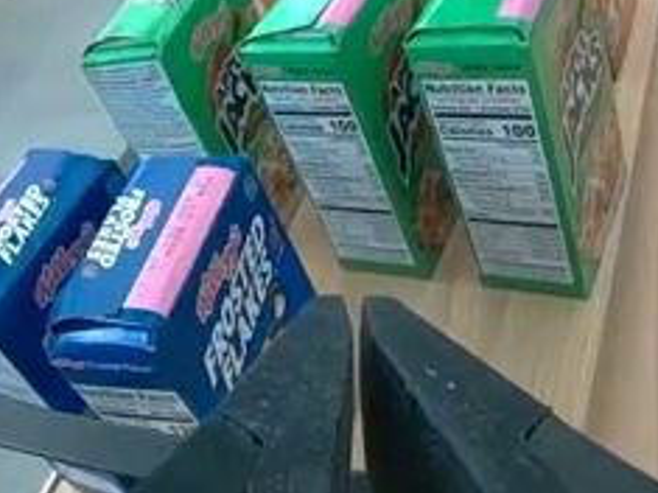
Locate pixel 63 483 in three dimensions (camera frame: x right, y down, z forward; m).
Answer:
(-0.107, 0.094, 0.364)

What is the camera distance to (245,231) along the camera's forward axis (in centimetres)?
27.2

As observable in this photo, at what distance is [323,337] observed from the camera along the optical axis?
0.09m

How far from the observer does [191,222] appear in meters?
0.25

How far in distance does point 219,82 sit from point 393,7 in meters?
0.09

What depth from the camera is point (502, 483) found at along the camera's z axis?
6.5cm

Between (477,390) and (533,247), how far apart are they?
0.27 meters

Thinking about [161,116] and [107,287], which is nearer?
[107,287]

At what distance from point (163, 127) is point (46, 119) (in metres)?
2.29

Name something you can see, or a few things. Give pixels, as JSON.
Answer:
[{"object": "boxes", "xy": [404, 85]}]

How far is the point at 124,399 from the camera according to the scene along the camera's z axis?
0.832ft

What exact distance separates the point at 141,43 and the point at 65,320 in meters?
0.14

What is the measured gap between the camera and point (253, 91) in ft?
1.31

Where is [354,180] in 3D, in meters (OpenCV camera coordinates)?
(0.009, -0.026, 0.351)

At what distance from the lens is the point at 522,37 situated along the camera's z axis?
0.27 meters

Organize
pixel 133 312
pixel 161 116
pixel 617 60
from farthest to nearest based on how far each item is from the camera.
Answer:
1. pixel 617 60
2. pixel 161 116
3. pixel 133 312

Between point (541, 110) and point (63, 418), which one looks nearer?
point (63, 418)

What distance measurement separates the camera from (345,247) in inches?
15.24
